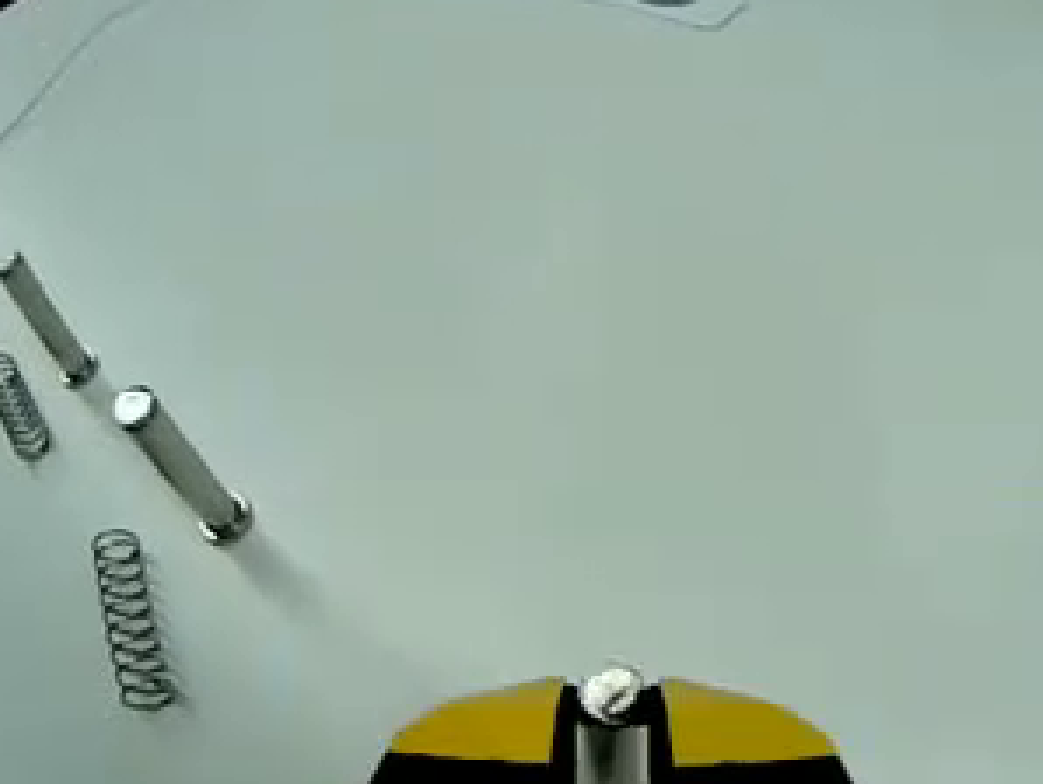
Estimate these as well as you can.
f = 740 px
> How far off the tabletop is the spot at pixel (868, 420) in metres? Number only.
0.000
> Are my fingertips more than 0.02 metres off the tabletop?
yes
